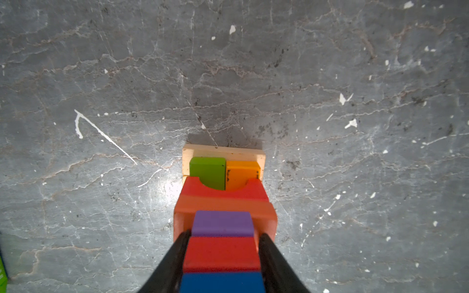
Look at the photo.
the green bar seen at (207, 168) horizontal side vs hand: left
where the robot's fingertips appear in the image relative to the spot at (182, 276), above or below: above
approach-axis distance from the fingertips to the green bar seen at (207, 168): 5.0 centimetres
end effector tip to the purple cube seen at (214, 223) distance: 1.9 centimetres
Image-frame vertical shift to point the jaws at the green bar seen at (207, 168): up
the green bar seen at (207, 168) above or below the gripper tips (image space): above
